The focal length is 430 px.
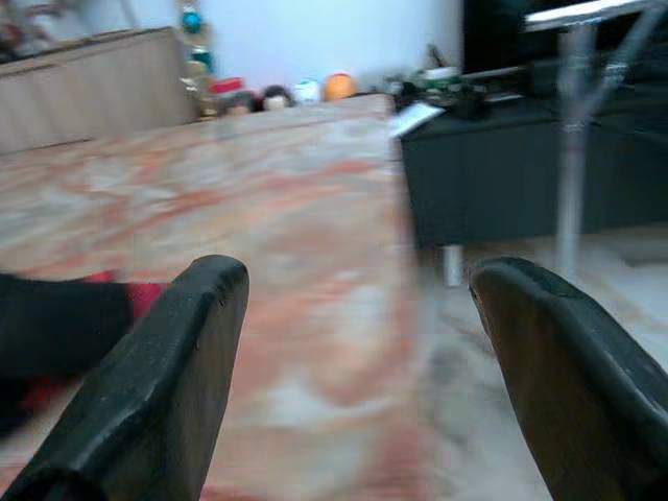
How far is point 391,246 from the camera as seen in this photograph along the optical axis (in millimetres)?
319

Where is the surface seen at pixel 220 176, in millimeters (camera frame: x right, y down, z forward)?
(-146, -91, 524)

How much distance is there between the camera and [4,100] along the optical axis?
871 mm

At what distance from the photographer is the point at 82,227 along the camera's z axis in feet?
1.531

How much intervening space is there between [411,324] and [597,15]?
0.517m

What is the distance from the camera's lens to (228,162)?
0.574 meters

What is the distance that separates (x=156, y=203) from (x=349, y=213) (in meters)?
0.248

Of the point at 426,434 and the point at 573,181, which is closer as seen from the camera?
the point at 426,434

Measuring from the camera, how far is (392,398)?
20.6 centimetres

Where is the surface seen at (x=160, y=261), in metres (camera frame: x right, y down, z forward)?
(-0.153, 0.010, 0.363)

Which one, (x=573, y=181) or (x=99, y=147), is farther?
(x=99, y=147)

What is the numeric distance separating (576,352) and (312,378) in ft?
0.575

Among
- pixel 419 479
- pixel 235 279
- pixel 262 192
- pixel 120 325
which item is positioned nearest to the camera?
pixel 235 279

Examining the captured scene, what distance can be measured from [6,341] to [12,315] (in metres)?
0.013

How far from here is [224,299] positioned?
0.082 m

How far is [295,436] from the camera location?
197mm

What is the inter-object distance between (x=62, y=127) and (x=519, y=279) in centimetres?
105.7

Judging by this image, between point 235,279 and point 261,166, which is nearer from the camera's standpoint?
point 235,279

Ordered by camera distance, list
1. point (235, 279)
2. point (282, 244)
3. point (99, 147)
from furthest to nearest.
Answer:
1. point (99, 147)
2. point (282, 244)
3. point (235, 279)

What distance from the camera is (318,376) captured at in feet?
0.739

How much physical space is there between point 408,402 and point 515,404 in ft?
0.401

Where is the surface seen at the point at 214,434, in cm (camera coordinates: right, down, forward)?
(-2.3, 3.5, 8.0)

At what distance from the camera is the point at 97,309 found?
237 mm
